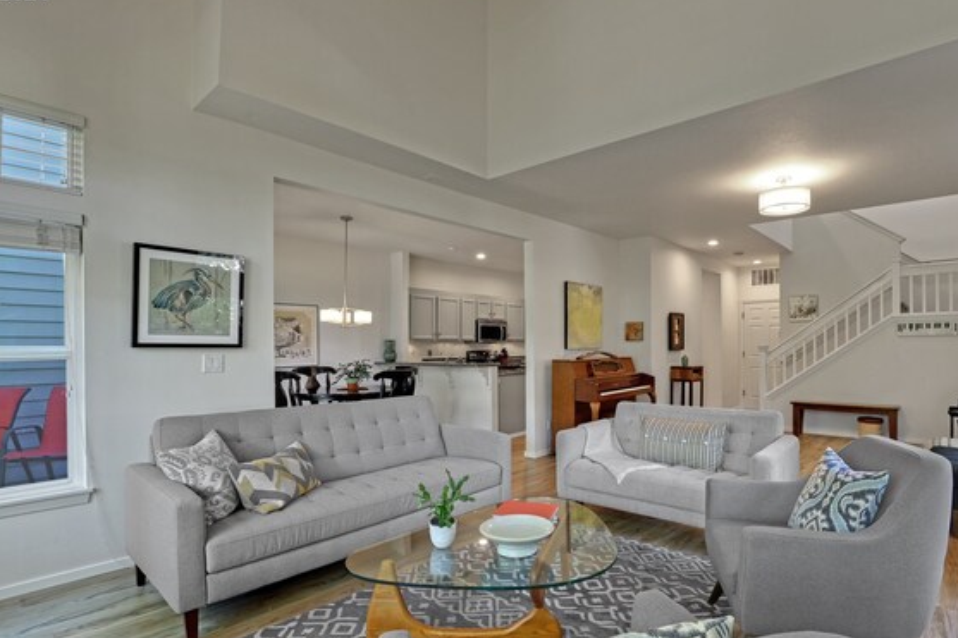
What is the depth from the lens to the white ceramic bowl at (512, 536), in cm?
229.7
